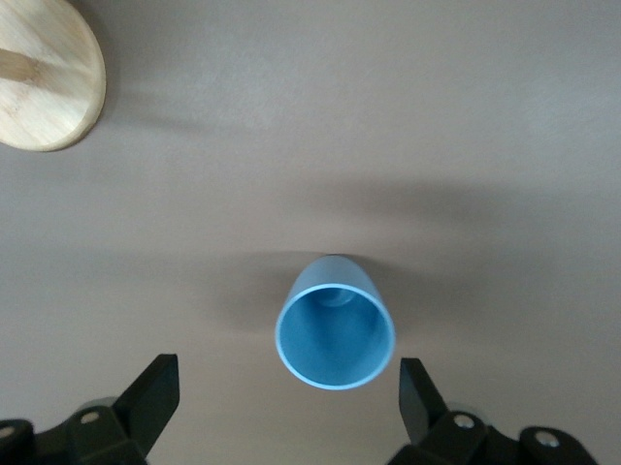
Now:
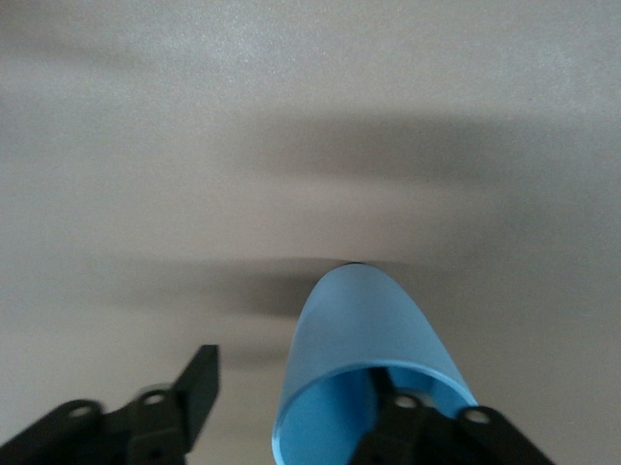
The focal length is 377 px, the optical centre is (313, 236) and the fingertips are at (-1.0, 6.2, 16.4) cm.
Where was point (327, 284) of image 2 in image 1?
[314, 265]
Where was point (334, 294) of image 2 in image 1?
[316, 268]
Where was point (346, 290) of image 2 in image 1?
[324, 265]
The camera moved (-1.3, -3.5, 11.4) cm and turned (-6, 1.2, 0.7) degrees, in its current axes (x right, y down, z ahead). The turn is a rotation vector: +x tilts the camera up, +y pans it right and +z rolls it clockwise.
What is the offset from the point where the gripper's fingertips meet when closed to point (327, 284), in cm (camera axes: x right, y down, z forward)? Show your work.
Match in image 1: (314, 265)
Lens distortion: small
With the camera's turn undone = (314, 265) rotated by (6, -1.2, -0.7) degrees = (306, 225)
Shift in y = 225 - 284 = -59 px
Pixels from centre = 225 - 236 = -11 px
Depth = (focal length * move down - pixels from centre * move ahead) / shift = (377 * (-3.5) - (-11) * 11.4) / (-59) = (-1319.5 - (-125.4)) / (-59) = -1194.1 / (-59) = 20.2 cm
Right of the camera = (x - centre x) * depth / focal length = (327 - 313) * 20.2 / 377 = 0.8 cm
Down from the camera = (y - centre y) * depth / focal length = (284 - 236) * 20.2 / 377 = 2.6 cm
From the fingertips = (right, down, depth) - fingertips = (0.8, 2.6, 20.2) - (-1.0, 6.2, 16.4) = (1.8, -3.6, 3.8) cm
Would closing now pinch that exact spot? no
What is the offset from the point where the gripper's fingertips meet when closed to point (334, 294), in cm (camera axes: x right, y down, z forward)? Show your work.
Match in image 1: (316, 268)
Lens distortion: small
With the camera's turn undone = (316, 268) rotated by (6, -1.2, -0.7) degrees = (308, 228)
Shift in y = 228 - 294 = -66 px
Pixels from centre = 228 - 236 = -8 px
Depth = (focal length * move down - pixels from centre * move ahead) / shift = (377 * (-3.5) - (-8) * 11.4) / (-66) = (-1319.5 - (-91.2)) / (-66) = -1228.3 / (-66) = 18.6 cm
Right of the camera = (x - centre x) * depth / focal length = (334 - 313) * 18.6 / 377 = 1.0 cm
Down from the camera = (y - centre y) * depth / focal length = (294 - 236) * 18.6 / 377 = 2.9 cm
From the fingertips = (right, down, depth) - fingertips = (1.0, 2.9, 18.6) - (-1.0, 6.2, 16.4) = (2.0, -3.3, 2.2) cm
Would closing now pinch that exact spot? no
